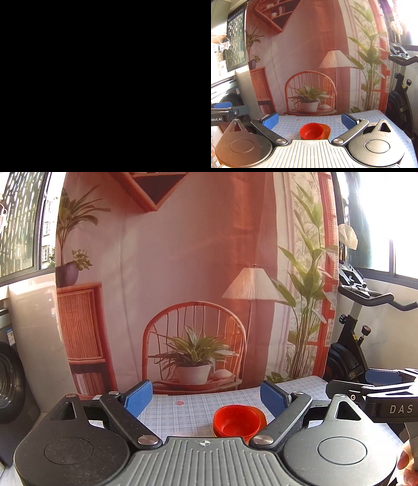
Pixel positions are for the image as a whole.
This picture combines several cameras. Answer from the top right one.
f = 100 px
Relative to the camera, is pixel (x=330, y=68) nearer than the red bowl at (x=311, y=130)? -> no
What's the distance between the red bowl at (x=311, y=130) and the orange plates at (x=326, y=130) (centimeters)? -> That's roughly 8.5 cm.
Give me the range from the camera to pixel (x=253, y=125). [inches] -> The camera is 2.8 in from pixel (x=253, y=125).
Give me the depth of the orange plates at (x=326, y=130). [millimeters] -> Estimated at 499 mm.
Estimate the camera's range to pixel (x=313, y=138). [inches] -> 18.9 in or so.
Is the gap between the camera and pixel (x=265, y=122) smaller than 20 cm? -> yes
